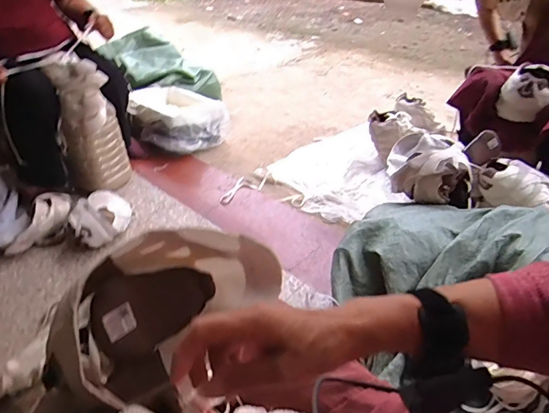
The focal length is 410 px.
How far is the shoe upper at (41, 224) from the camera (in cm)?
125.7
